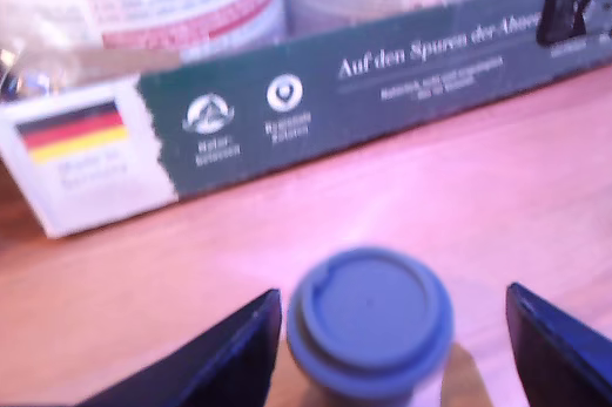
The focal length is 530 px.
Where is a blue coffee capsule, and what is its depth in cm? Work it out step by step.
Location: (369, 327)
Edges: (301, 279), (427, 380)
Size in the image = sqrt((427 - 301)**2 + (380 - 279)**2) = 161 px
Real size ~ 3.3 cm
Depth = focal length * real size / size in the image = 530 * 3.3 / 161 = 10.9 cm
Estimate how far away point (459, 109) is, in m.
0.23
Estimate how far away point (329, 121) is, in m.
0.20
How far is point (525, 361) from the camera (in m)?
0.12
